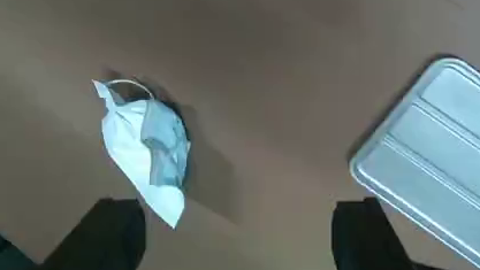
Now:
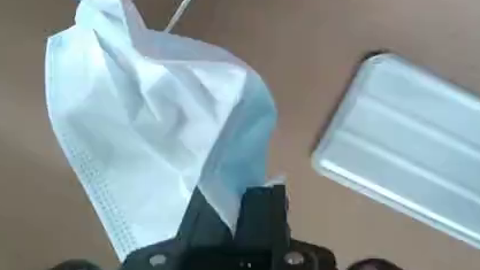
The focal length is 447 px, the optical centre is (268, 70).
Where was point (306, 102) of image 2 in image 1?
[354, 100]
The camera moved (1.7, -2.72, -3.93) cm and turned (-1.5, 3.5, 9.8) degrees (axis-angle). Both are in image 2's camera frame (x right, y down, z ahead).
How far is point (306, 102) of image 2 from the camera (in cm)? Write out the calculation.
Match in image 1: (354, 100)
Lens distortion: small
With the camera's turn undone = (354, 100) rotated by (1.5, -3.5, -9.8) degrees = (329, 75)
Disparity in y = 75 − 102 = -27 px
Pixels from centre = 75 − 70 = 5 px
Depth = (focal length × move down − pixels from centre × move ahead) ÷ disparity = (447 × (-2.72) − 5 × (-3.93)) ÷ (-27) = (-1215.84 − (-19.65)) ÷ (-27) = -1196.19 ÷ (-27) = 44.3 cm
